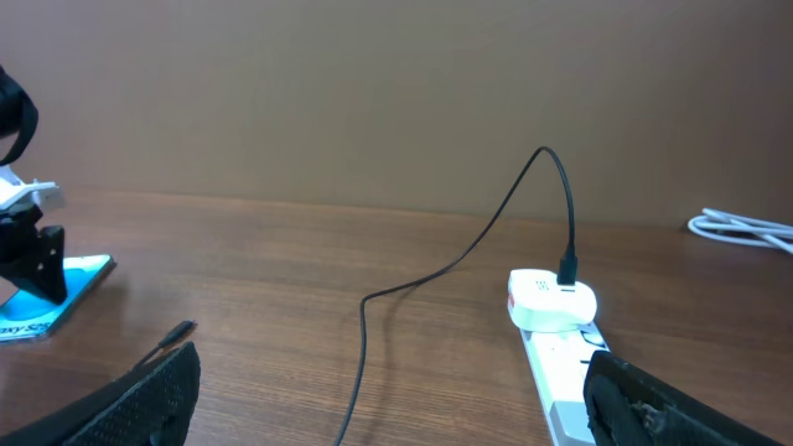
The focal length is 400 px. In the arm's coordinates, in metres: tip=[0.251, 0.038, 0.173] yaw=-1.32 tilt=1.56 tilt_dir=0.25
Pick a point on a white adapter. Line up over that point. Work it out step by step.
White adapter: at (552, 307)
Going straight down, the gripper lands: below the image
Error right in the image ~ 0.130 m
Error up in the image ~ 0.199 m
Image right, in the arm's axes = (cos(yaw), sin(yaw)) = (cos(-1.32), sin(-1.32)) = (0.248, -0.969)
Image up, in the arm's axes = (-sin(yaw), cos(yaw)) = (0.969, 0.248)
Move = error right * image right + error up * image up = 0.130 * (0.248, -0.969) + 0.199 * (0.969, 0.248) = (0.225, -0.077) m
Goal = tip + move = (0.251, 0.038) + (0.225, -0.077) = (0.476, -0.039) m
Distance to move = sqrt(0.225**2 + (-0.077)**2) = 0.238 m
Lined up before the move (within 0.02 m)? 0.238 >= 0.02, so no
